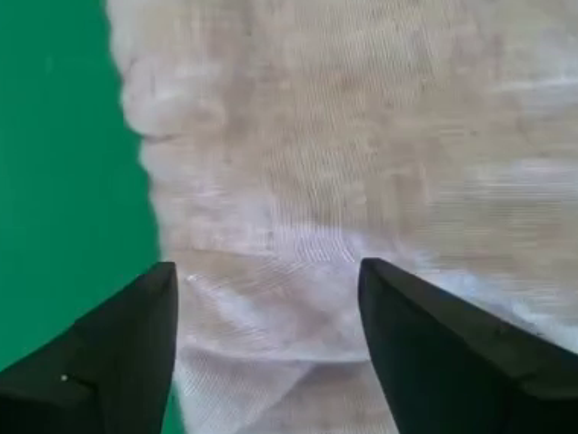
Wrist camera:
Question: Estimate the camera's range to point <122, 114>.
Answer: 205 millimeters

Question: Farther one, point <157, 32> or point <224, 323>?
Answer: Point <157, 32>

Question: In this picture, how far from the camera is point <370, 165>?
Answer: 184 millimeters

